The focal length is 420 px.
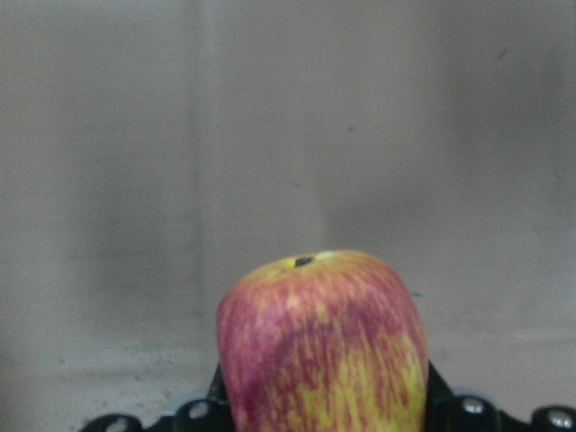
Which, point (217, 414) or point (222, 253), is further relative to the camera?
point (222, 253)

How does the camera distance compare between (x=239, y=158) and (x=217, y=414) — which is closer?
(x=217, y=414)

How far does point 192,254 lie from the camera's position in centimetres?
25.5

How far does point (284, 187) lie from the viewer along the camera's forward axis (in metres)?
0.26

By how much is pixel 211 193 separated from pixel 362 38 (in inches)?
5.22

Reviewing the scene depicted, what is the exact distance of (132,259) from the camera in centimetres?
25.4

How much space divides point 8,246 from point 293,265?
20.2 centimetres

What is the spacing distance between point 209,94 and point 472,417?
8.48 inches

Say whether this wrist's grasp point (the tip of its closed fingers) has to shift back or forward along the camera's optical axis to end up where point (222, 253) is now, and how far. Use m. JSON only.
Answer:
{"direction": "forward", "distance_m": 0.095}

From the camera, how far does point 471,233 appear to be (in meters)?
0.26

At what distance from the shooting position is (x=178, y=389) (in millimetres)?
256

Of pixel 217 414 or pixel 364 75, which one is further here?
pixel 364 75

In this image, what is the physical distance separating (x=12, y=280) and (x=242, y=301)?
20.0cm

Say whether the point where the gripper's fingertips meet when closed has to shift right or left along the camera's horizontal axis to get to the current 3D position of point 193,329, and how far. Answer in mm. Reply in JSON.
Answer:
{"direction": "left", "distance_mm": 71}

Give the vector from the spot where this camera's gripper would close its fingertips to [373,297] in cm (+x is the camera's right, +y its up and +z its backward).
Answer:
(1.3, 3.4, 3.5)

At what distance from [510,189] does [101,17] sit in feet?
0.89

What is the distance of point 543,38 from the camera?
26.0cm

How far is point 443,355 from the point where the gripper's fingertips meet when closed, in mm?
135

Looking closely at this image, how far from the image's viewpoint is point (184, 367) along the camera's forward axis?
0.26 m

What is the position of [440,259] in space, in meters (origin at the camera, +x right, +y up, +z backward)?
(0.094, -0.026, -0.260)

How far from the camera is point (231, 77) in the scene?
0.832 feet

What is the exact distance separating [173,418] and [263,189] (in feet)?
0.54

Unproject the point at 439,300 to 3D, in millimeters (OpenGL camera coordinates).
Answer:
(94, -52, -261)

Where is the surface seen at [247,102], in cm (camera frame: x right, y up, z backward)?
(-2.6, 7.0, -25.4)

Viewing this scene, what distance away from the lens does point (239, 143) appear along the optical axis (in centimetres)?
25.5
